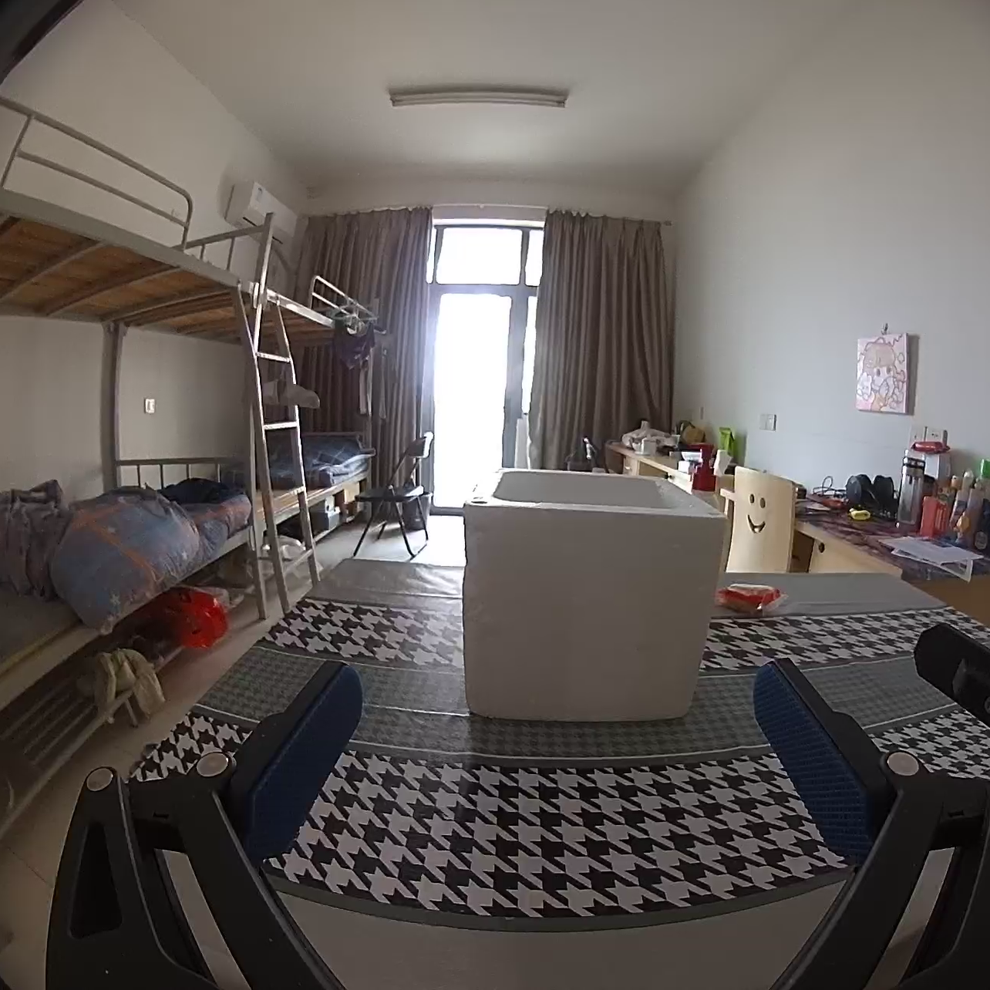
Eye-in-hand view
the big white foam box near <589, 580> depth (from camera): 30.2 centimetres
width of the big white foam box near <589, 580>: 16.7 centimetres
